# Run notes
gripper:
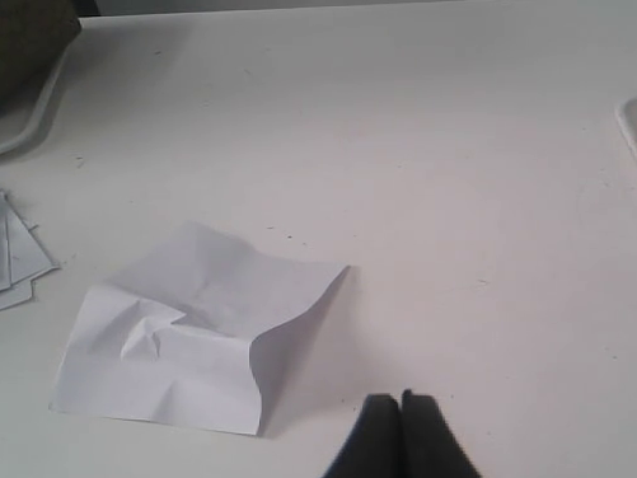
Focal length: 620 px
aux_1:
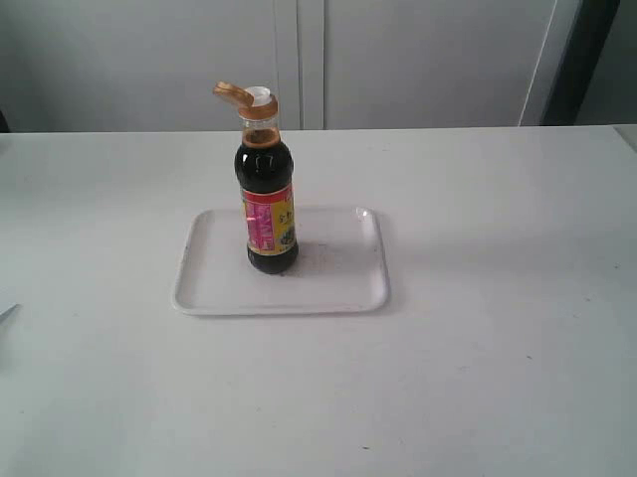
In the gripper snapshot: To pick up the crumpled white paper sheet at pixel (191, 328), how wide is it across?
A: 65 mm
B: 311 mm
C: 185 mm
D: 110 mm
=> D
